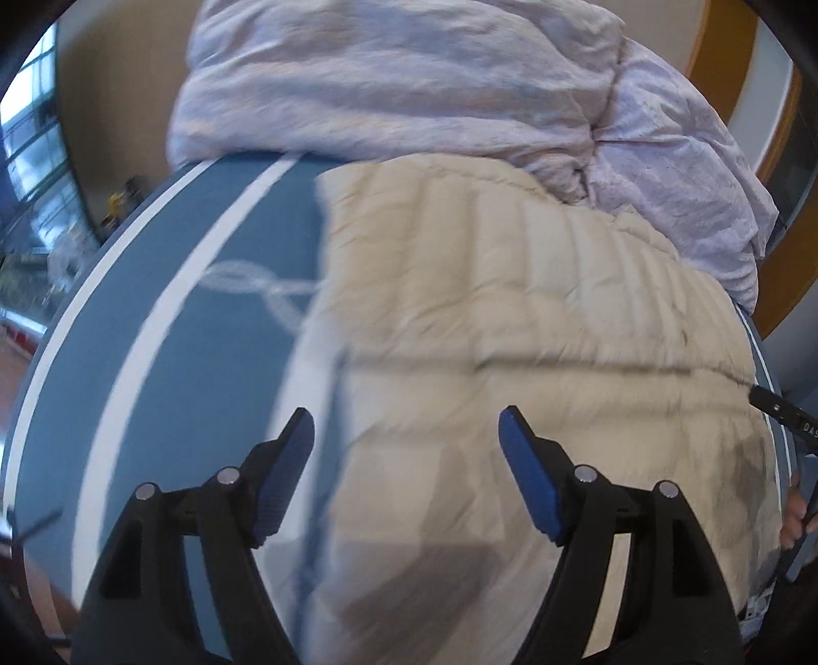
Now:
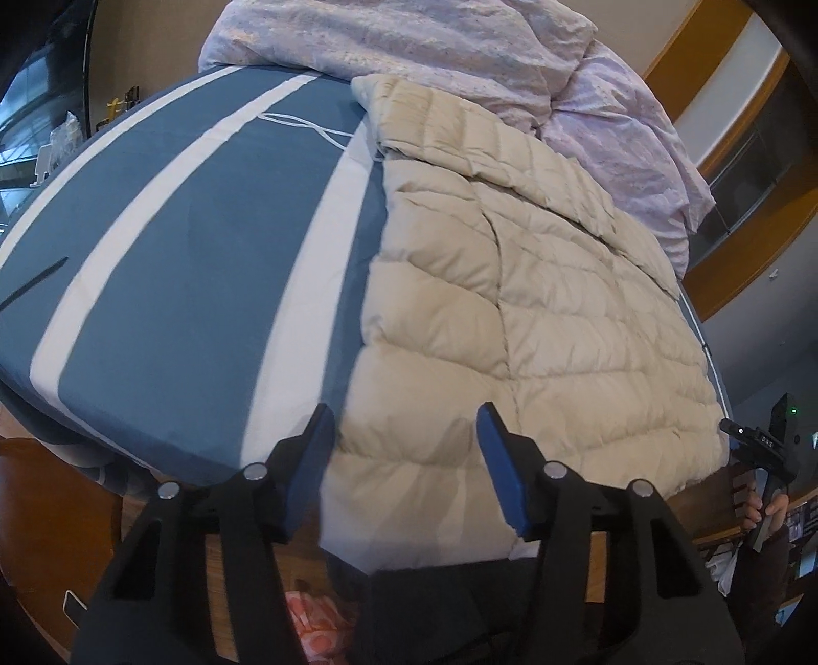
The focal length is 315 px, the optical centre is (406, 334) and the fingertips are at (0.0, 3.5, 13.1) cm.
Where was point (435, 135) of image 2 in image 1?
[420, 296]
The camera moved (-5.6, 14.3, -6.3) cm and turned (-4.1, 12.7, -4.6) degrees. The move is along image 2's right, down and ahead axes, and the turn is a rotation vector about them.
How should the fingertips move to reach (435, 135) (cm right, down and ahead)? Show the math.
Match in image 1: (420, 296)
Lens distortion: too large to triangulate
Depth by eye ≈ 24.7 cm
Right of the camera ≈ 2.7 cm
Down from the camera ≈ -18.3 cm
From the fingertips = (right, down, depth) - fingertips = (2.7, -18.3, 24.7) - (0.0, 3.5, 13.1) = (2.7, -21.8, 11.6) cm
Between the fingers? no
